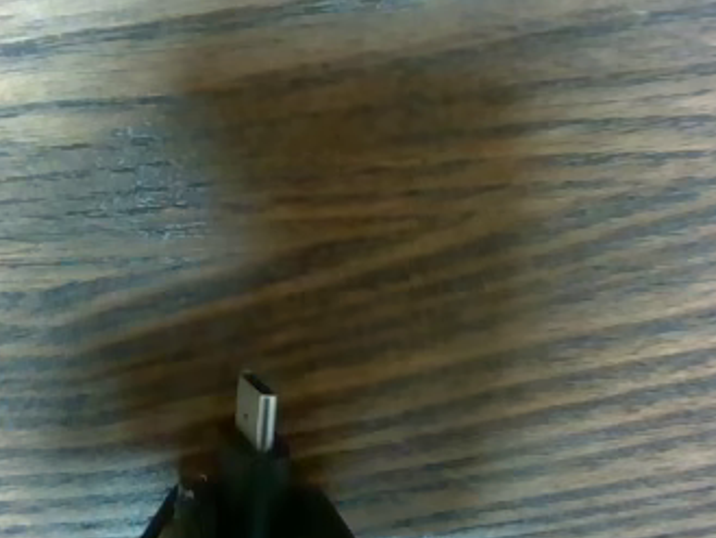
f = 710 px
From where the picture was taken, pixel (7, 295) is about 9 centimetres away.
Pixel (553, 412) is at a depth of 9 centimetres.
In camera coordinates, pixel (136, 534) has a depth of 10 centimetres.
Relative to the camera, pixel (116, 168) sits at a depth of 8 centimetres.
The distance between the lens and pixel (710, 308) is 9 centimetres.
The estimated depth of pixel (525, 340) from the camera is 9 centimetres.
